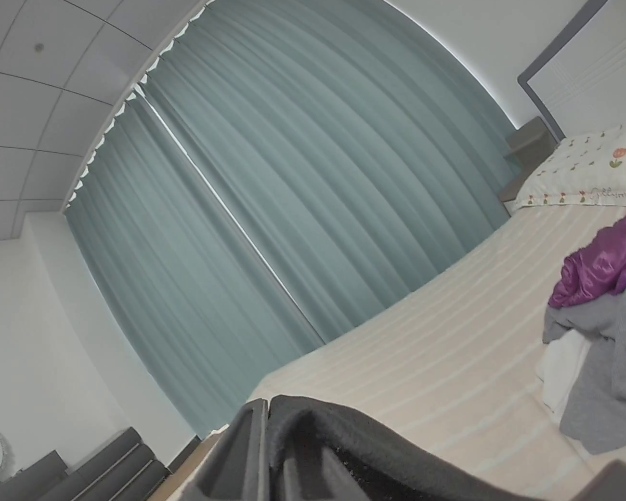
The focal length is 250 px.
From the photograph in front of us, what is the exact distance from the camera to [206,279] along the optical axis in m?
1.620

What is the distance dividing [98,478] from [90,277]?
1.834 metres

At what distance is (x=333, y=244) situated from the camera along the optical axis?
1.446 meters

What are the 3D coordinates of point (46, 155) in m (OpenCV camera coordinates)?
(-2.248, -0.923, 1.347)

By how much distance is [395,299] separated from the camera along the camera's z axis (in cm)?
140.8

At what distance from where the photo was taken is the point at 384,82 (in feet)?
4.306

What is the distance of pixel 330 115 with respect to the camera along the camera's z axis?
138.3 cm

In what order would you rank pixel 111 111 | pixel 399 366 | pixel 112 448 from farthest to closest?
pixel 111 111 > pixel 112 448 > pixel 399 366

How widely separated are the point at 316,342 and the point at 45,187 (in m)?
2.858

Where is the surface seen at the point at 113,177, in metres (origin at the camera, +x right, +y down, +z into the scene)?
(-1.718, -0.692, 1.728)

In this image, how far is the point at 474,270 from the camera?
844mm

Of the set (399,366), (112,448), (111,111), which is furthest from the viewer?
(111,111)

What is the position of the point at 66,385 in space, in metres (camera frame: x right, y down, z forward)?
(-2.057, 1.125, 1.269)

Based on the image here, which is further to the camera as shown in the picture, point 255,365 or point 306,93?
point 255,365

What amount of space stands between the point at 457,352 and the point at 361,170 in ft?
3.587

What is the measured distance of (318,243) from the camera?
1.462m

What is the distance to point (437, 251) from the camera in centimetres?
134.5

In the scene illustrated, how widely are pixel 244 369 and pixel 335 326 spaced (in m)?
0.756

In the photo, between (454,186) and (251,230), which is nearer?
(454,186)

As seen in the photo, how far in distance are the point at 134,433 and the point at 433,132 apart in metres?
2.973

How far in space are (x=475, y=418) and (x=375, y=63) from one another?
1682 mm

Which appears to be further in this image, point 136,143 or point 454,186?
point 136,143

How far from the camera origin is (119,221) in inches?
68.79
